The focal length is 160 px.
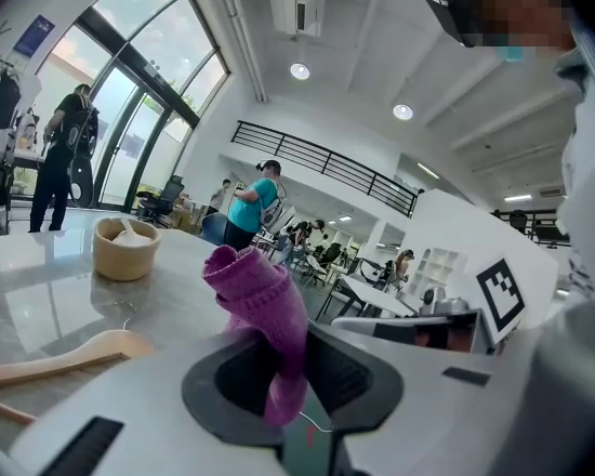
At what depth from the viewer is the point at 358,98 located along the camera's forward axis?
4.15 metres

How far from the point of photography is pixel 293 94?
4.24 metres

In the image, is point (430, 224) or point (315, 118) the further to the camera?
point (315, 118)

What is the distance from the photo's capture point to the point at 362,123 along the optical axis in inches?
170.27

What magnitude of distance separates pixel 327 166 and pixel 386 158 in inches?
76.45

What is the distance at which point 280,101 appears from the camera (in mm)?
4304

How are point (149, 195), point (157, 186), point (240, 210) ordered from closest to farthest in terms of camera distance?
point (240, 210), point (149, 195), point (157, 186)

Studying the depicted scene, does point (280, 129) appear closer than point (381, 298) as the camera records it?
No

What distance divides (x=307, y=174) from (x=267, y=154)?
1281mm

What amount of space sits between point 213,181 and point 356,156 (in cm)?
432.9

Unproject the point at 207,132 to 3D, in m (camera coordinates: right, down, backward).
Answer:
(-2.220, -2.677, -3.350)

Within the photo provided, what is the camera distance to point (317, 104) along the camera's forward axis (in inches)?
168.26

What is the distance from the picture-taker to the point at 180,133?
2.88 m

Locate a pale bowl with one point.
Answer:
[124,249]

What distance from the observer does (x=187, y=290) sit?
347 mm

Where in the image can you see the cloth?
(254, 292)

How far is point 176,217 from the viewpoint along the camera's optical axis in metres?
2.89

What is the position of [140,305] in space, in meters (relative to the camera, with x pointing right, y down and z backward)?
(-0.292, 0.126, -0.214)

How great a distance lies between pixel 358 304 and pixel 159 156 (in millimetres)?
4634
